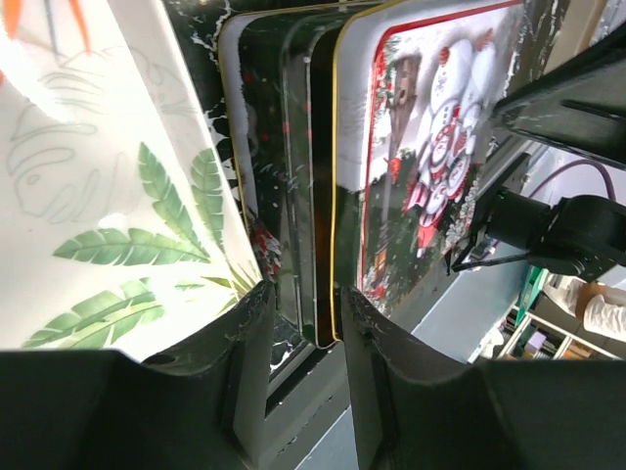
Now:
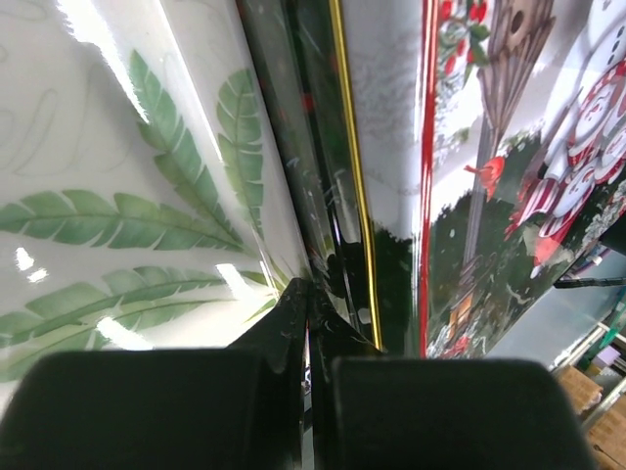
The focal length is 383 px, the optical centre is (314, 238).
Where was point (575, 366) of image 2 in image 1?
[512, 355]
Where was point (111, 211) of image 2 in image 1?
[126, 240]
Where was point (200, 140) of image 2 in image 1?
[180, 190]
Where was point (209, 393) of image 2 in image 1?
on the gripper
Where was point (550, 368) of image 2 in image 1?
[478, 352]
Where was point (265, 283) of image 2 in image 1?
[228, 285]
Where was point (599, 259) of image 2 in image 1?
[493, 250]
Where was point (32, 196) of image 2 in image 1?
[81, 234]
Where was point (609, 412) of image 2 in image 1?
hidden
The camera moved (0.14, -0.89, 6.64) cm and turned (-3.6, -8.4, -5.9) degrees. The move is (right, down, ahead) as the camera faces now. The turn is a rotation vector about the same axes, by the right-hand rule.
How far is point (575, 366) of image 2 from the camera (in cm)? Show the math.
In image 1: (512, 355)
Lens distortion: small
Corrected for the turn = (512, 355) rotated by (3.6, 8.4, 5.9) degrees = (571, 362)
Shift in x = 571 - 575 = -4 px, too small to triangulate
Estimated depth: about 312.9 cm
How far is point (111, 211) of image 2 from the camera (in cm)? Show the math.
In image 1: (126, 240)
Lens distortion: small
Corrected for the turn = (126, 240) rotated by (3.6, 8.4, 5.9) degrees = (193, 201)
Shift in x = 193 - 111 = 82 px
Pixels from centre = 193 - 314 = -121 px
Depth = (focal length * move right - pixels from centre * move ahead) / shift = (383 * 0.14 - (-121) * 6.64) / 82 = (53.62 - (-803.44)) / 82 = 857.06 / 82 = 10.5 cm
